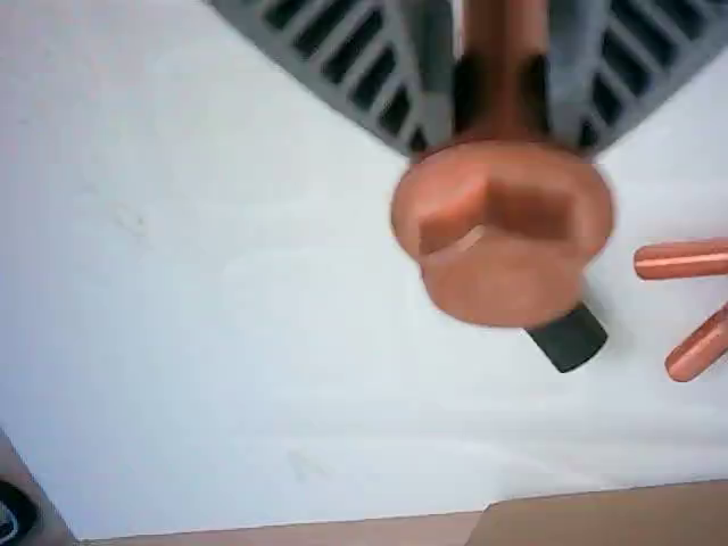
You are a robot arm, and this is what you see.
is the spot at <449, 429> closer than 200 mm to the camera no
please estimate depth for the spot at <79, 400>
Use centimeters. 25.8
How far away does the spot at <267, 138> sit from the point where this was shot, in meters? 0.300
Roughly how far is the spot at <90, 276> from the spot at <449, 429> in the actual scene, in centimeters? 21.8
